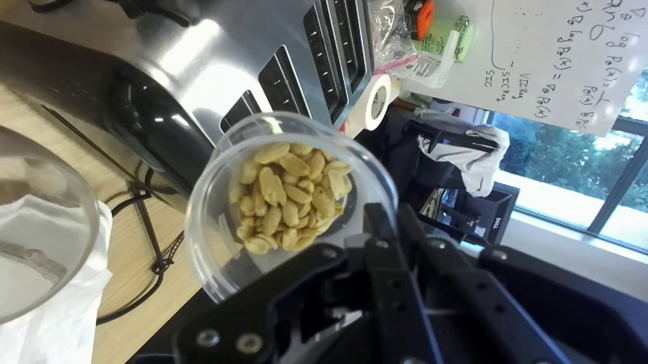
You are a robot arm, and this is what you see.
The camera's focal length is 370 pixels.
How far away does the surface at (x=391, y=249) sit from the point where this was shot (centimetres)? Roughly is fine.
About 12 cm
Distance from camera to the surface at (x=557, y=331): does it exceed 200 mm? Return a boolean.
False
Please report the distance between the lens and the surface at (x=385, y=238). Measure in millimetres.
About 131 mm
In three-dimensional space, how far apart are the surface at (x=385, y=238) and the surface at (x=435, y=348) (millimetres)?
About 59 mm
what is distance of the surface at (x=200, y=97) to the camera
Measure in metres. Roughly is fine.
About 0.24 m
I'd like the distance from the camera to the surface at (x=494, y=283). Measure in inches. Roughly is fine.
About 4 in
